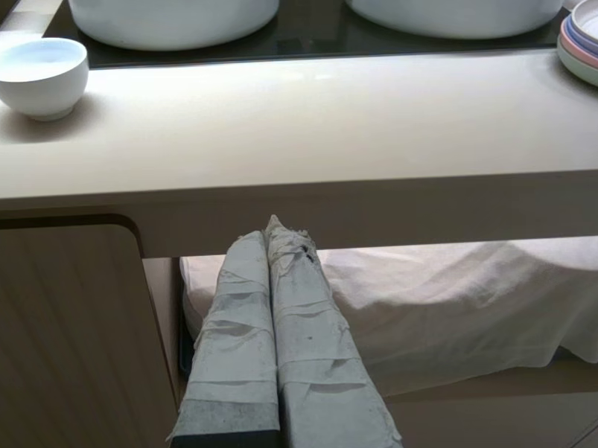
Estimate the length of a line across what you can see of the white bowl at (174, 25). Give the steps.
True span ≈ 26.4 cm
Endpoints: (77, 25), (263, 25)
Apparent span = 263 − 77 = 186 px
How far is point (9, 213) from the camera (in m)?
0.47
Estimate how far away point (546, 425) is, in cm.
94.3
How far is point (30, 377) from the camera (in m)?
0.68
